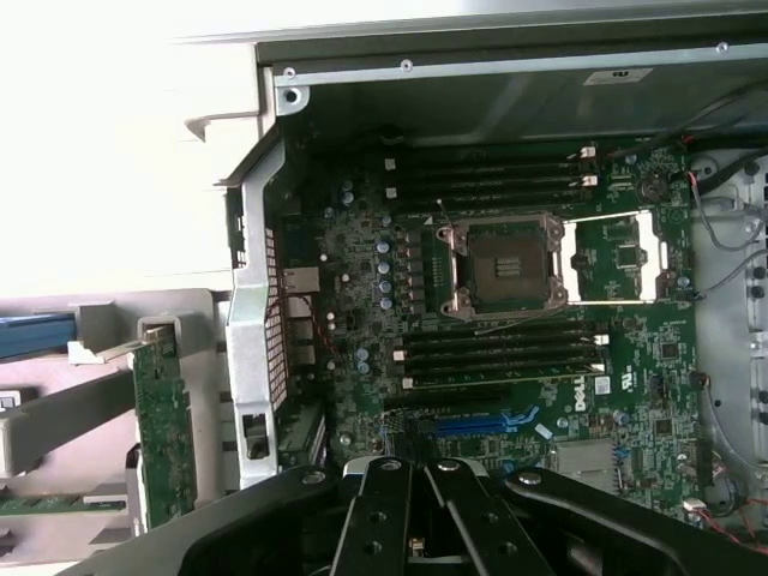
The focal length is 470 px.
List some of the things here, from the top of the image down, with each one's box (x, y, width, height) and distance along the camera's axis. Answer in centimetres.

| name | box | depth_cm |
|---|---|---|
| black cable | [608, 79, 160, 79] | 26.6 |
| black cable | [685, 132, 83, 24] | 36.8 |
| green circuit board | [282, 139, 425, 379] | 35.1 |
| green motherboard | [278, 139, 434, 379] | 35.2 |
| black cable | [698, 146, 70, 50] | 36.7 |
| metal CPU socket | [437, 212, 131, 108] | 35.0 |
| blue plastic part | [0, 313, 76, 46] | 27.5 |
| green circuit board | [132, 326, 65, 202] | 31.2 |
| blue plastic part | [437, 407, 102, 30] | 35.1 |
| black cable | [708, 474, 38, 44] | 36.1 |
| green circuit board | [0, 494, 126, 22] | 35.2 |

